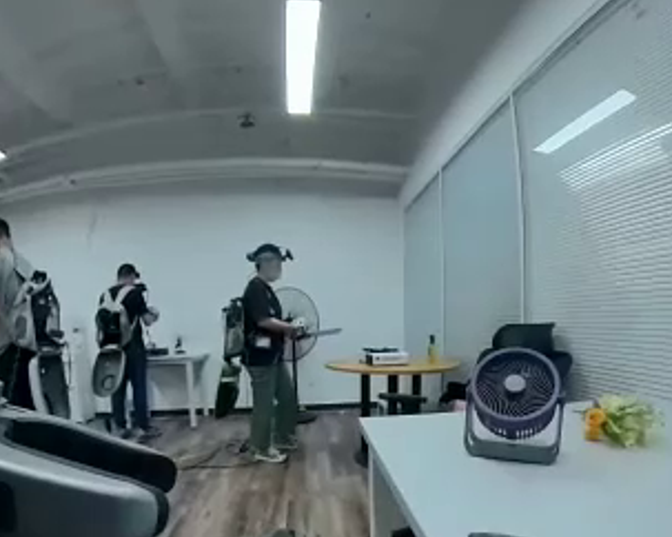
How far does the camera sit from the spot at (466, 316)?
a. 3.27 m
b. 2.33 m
b
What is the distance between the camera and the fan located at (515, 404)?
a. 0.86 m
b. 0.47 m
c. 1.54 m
b
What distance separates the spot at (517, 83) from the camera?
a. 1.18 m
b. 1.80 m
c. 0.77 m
b
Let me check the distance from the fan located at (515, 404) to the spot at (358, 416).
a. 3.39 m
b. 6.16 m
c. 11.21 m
a
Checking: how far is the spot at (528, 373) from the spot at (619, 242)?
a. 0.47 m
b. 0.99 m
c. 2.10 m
b
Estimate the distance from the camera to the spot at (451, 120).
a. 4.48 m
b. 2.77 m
b
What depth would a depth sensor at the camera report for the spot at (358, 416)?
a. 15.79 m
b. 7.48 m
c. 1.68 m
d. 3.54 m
d
